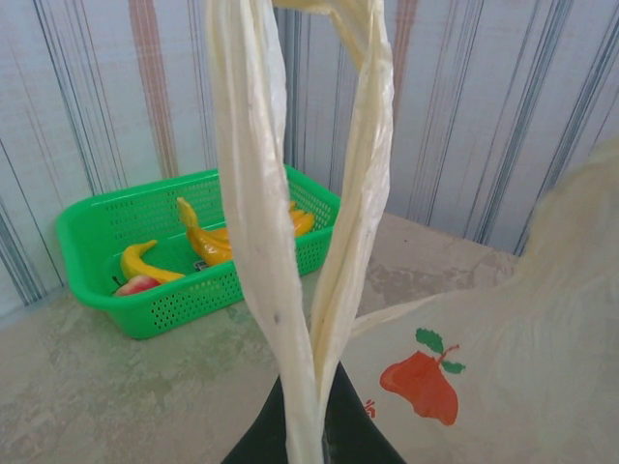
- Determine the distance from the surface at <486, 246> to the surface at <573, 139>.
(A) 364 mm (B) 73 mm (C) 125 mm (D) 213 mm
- D
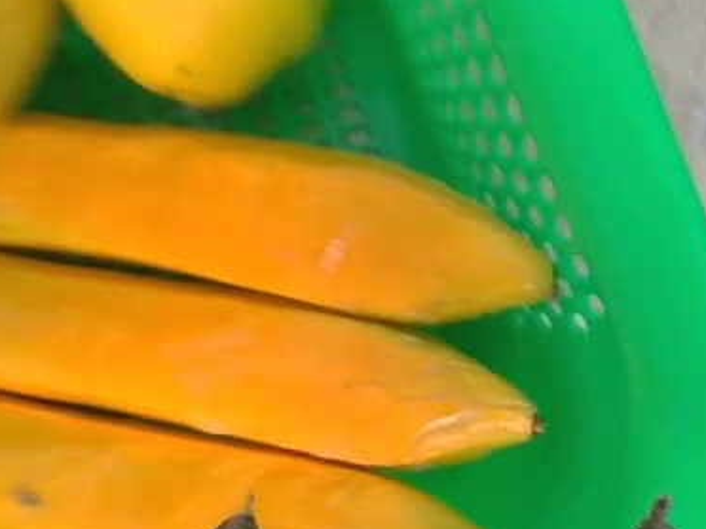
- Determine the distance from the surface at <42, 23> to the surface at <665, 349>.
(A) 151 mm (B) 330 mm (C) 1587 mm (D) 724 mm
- A
